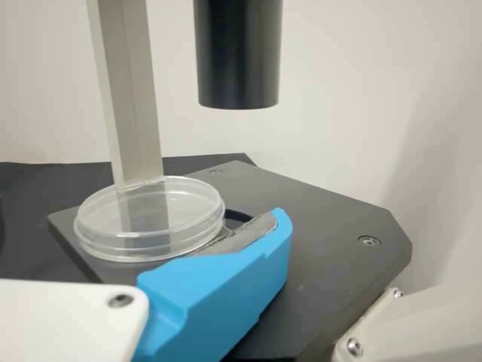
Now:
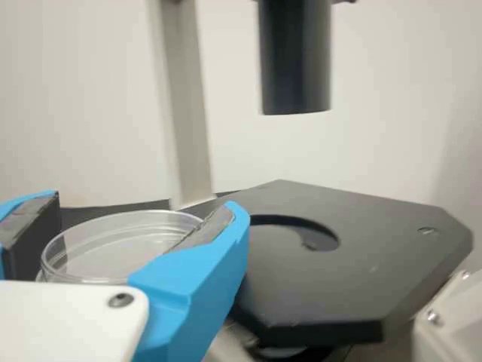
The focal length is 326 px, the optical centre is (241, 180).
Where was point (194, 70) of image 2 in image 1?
[144, 99]
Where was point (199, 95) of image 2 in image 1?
[149, 124]
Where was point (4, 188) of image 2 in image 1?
out of view
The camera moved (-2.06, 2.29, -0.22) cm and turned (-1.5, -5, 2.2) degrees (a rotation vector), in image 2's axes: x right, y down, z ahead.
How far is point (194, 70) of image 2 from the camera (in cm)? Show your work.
Same point in image 1: (144, 99)
Lens distortion: small
With the camera's turn undone = (144, 99) rotated by (1.5, 5, -2.2) degrees = (171, 95)
Disparity in y = 95 - 70 = 25 px
Pixels from centre = 95 - 180 = -85 px
Depth = (focal length * move down - pixels from centre * move ahead) / disparity = (326 * 2.29 - (-85) * (-0.22)) / 25 = (746.54 - 18.7) / 25 = 727.84 / 25 = 29.1 cm
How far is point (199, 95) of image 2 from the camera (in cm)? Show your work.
Same point in image 1: (149, 124)
Lens distortion: small
With the camera's turn undone = (149, 124) rotated by (1.5, 5, -2.2) degrees = (177, 119)
Disparity in y = 119 - 95 = 24 px
Pixels from centre = 119 - 180 = -61 px
Depth = (focal length * move down - pixels from centre * move ahead) / disparity = (326 * 2.29 - (-61) * (-0.22)) / 24 = (746.54 - 13.42) / 24 = 733.12 / 24 = 30.5 cm
